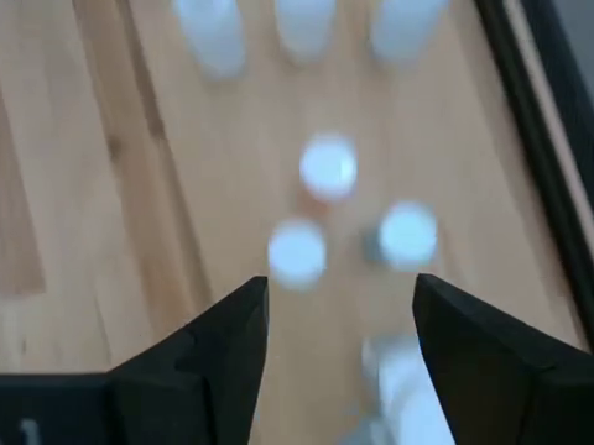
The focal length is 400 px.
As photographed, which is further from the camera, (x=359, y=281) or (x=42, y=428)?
(x=359, y=281)

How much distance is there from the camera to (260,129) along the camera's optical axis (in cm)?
41.1

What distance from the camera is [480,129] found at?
40.5 cm

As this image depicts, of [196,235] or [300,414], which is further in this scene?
[196,235]

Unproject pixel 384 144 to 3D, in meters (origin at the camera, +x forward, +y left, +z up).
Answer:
(0.407, -0.089, 0.080)

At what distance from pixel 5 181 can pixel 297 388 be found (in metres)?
0.353

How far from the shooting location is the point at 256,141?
40.9 centimetres

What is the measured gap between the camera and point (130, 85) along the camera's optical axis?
416 mm

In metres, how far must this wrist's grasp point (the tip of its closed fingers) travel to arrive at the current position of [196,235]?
0.307

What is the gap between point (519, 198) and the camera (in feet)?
1.301

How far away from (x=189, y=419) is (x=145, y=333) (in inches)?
14.26

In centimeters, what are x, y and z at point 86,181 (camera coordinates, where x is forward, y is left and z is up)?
(40.2, 21.1, 4.1)

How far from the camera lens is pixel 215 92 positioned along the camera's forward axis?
41.6 centimetres

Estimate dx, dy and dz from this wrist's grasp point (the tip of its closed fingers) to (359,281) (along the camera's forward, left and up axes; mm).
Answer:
(277, -48, -38)

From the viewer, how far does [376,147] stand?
1.334 feet

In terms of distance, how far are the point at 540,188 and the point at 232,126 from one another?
1.042 ft

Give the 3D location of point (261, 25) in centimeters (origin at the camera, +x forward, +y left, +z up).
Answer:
(42.7, 3.7, 21.1)

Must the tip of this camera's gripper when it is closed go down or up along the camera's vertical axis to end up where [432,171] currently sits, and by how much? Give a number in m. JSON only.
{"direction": "up", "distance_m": 0.071}

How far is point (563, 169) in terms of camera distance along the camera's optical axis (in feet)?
1.286

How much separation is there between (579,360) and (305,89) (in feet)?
1.286

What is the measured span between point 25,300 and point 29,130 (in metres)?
0.172

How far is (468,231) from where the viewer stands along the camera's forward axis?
394 millimetres

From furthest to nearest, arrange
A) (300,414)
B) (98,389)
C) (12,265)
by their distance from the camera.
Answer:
(12,265) → (300,414) → (98,389)

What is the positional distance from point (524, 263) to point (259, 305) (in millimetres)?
381

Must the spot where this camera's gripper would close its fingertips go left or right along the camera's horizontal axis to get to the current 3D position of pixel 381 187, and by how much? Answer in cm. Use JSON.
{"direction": "right", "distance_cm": 7.3}

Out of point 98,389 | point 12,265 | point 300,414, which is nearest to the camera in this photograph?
point 98,389
